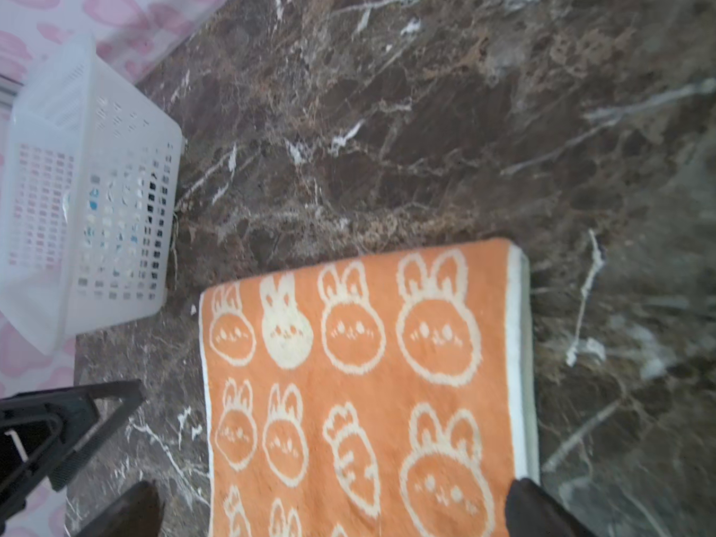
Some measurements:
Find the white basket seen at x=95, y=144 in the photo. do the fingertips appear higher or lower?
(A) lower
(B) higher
A
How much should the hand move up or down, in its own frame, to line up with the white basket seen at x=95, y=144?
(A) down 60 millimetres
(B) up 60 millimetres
B
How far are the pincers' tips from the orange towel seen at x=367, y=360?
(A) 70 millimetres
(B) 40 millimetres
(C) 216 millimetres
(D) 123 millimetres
D
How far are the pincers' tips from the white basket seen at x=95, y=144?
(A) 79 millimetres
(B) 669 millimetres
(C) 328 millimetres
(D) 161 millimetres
C
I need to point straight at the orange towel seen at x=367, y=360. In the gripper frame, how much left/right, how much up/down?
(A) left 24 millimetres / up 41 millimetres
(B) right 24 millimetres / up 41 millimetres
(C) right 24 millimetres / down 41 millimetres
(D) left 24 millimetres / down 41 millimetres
C
